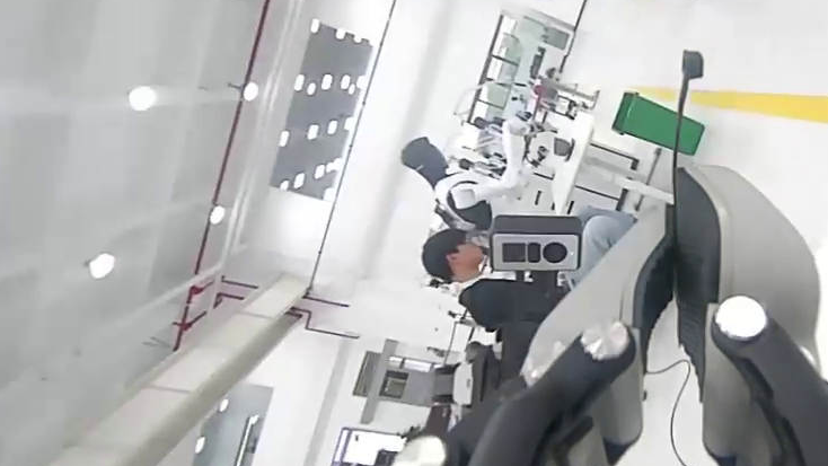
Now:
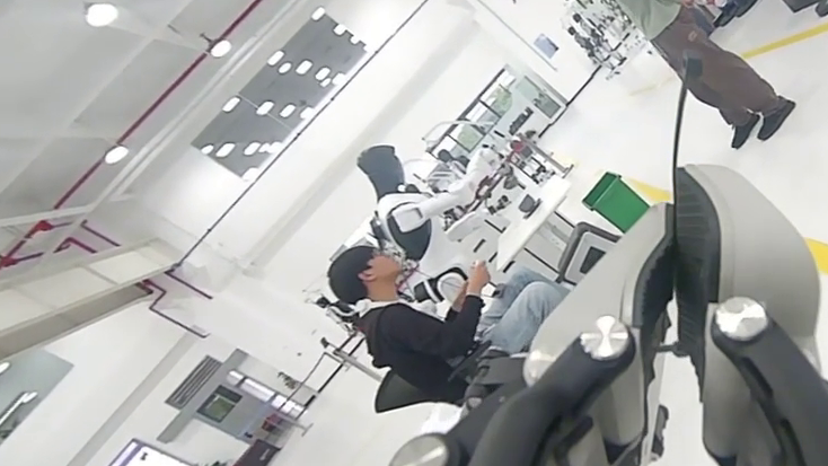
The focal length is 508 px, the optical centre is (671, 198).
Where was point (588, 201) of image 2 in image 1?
[616, 126]
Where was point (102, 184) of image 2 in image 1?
[219, 242]
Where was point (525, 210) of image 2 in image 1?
[562, 154]
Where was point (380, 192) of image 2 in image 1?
[432, 181]
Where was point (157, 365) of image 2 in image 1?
[333, 369]
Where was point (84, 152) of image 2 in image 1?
[192, 221]
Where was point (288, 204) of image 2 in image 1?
[369, 210]
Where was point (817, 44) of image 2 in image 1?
out of view
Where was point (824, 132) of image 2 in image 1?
out of view
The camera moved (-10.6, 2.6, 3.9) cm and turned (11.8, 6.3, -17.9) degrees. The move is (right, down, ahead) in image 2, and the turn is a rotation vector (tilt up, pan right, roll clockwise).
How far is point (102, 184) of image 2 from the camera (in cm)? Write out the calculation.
Match in image 1: (219, 242)
Lens distortion: small
Without the rotation = (219, 242) rotated by (-11.8, -6.3, 17.9) degrees = (95, 189)
Parallax in x = 95 - 102 = -7 px, too small to triangulate
Estimated depth ≈ 539.2 cm
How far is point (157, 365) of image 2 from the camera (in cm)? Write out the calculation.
Match in image 1: (333, 369)
Lens distortion: small
Without the rotation = (333, 369) rotated by (-11.8, -6.3, 17.9) degrees = (153, 370)
Parallax in y = 370 - 365 = 5 px, too small to triangulate
Estimated depth ≈ 522.4 cm
